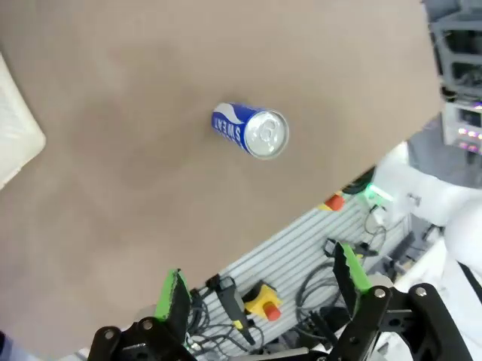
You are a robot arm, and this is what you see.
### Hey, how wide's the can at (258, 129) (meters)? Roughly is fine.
~0.05 meters

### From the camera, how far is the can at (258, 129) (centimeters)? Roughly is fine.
~28 centimeters

